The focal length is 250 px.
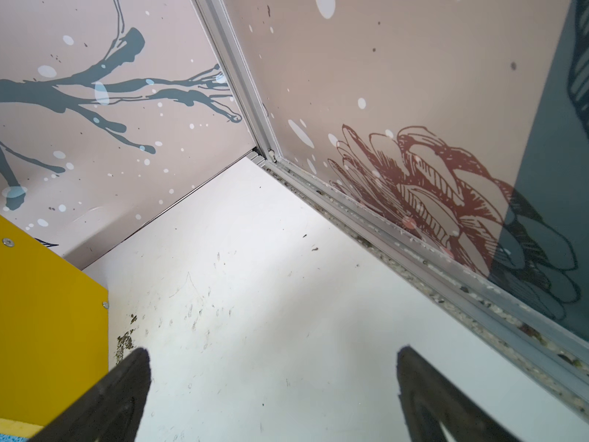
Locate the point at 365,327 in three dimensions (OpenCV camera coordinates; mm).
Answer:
(60, 85, 221)

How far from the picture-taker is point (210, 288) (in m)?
0.301

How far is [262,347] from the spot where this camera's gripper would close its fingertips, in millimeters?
155

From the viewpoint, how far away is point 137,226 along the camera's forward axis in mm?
478

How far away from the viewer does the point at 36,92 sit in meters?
0.326

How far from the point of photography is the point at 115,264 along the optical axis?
1.301ft

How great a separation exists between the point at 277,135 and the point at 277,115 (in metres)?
0.057

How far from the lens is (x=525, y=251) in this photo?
208 millimetres

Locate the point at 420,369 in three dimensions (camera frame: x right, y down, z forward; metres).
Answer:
(0.040, 0.045, 0.085)

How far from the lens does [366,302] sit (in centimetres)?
23.4

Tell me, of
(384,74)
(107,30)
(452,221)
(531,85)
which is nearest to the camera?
(531,85)

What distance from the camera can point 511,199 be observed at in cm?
18.9

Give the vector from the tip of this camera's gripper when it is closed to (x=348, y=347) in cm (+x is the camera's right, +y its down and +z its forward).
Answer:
(5.3, 5.0, 12.0)

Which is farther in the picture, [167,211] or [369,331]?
[167,211]

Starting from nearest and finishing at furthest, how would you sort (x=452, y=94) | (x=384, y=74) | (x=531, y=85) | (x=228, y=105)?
(x=531, y=85), (x=452, y=94), (x=384, y=74), (x=228, y=105)

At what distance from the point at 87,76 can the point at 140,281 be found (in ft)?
0.993

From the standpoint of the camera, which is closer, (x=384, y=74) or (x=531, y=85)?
(x=531, y=85)

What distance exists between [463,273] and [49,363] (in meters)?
0.404

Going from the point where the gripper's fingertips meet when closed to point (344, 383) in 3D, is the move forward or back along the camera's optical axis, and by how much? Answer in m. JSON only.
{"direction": "forward", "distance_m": 0.104}

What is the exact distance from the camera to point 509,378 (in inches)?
6.92

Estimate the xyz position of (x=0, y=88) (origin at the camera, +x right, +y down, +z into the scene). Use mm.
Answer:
(-407, -171, 306)

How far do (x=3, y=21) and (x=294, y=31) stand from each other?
1.229 ft

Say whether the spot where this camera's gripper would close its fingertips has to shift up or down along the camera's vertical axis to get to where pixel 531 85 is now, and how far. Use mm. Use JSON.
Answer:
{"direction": "up", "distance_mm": 115}

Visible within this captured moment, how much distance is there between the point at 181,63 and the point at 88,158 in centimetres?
21.9

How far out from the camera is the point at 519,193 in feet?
0.596

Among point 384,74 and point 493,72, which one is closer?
point 493,72

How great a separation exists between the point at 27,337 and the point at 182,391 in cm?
14.2
